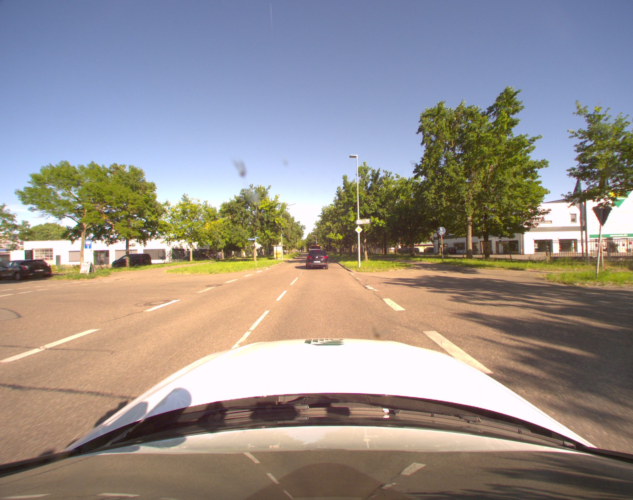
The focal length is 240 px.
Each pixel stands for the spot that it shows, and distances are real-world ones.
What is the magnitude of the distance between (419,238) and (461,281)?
83.3ft

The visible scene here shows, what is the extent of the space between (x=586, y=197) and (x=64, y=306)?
2046 centimetres

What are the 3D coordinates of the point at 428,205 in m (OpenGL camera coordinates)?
(8.44, 3.36, -18.64)

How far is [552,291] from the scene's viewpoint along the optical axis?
7879mm

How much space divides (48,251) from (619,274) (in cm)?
7431

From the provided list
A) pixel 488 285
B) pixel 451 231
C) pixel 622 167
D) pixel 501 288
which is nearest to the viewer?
pixel 501 288

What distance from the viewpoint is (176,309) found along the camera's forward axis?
22.2 feet

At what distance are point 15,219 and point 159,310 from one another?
2863cm

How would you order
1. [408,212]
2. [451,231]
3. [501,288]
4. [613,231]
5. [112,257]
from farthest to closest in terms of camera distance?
[112,257] → [408,212] → [451,231] → [613,231] → [501,288]

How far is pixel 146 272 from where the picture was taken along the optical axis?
68.8 ft

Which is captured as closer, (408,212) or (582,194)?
(582,194)

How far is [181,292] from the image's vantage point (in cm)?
956

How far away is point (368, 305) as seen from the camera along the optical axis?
6.68 meters

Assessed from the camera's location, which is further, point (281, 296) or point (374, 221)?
point (374, 221)

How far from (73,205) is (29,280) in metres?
8.07

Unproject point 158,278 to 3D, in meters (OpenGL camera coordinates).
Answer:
(-11.37, -2.08, -16.55)

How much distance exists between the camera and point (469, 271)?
1404 cm

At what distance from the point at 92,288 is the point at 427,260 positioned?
23.9m

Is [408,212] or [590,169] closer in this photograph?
[590,169]

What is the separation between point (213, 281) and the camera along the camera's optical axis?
12.9m

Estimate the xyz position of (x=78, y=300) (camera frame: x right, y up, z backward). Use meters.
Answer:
(-9.00, -1.90, -8.81)

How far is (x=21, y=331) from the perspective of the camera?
529cm

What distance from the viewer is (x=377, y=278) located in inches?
503
